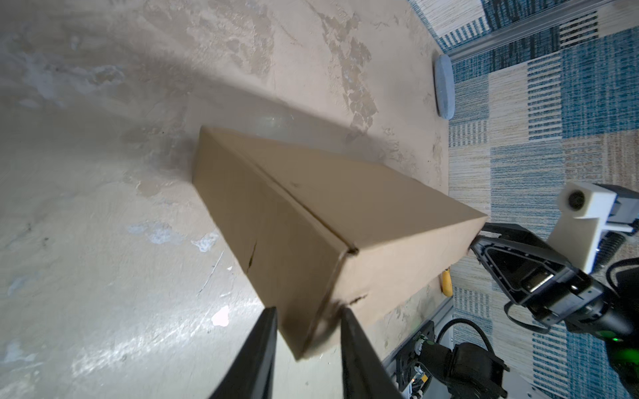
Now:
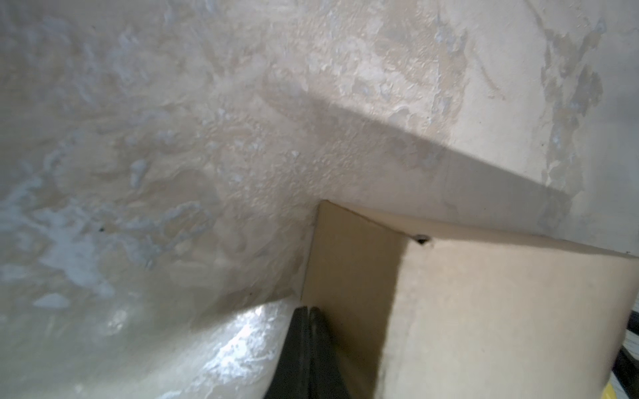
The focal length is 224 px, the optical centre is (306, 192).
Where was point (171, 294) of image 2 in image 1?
[105, 116]
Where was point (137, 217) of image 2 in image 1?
[79, 68]
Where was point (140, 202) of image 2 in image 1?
[79, 60]
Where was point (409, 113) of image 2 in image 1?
[240, 42]
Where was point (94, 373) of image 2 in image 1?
[62, 154]
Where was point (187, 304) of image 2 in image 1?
[116, 124]
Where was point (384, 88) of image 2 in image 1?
[220, 26]
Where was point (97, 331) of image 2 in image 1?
[61, 128]
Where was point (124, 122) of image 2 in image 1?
[65, 17]
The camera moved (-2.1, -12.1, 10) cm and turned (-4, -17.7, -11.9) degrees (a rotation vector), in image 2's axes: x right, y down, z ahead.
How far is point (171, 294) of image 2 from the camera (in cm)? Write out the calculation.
Match in image 1: (105, 116)
Lens distortion: small, but non-square pixels can throw off triangulation
Estimated depth ~ 8.6 cm
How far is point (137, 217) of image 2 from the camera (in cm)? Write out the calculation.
Match in image 1: (79, 68)
Lens distortion: small, but non-square pixels can throw off triangulation
Estimated depth ~ 7.8 cm
